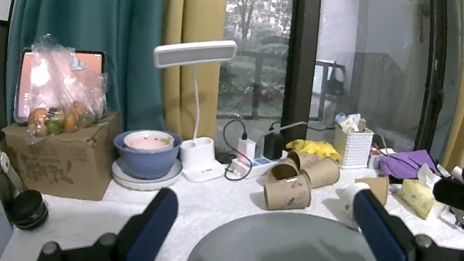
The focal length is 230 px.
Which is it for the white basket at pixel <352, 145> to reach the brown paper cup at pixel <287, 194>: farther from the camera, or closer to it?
Closer
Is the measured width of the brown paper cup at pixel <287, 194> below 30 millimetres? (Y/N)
N
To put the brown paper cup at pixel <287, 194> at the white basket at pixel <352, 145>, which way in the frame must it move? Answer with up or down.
Up
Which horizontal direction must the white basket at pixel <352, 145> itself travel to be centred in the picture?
Left
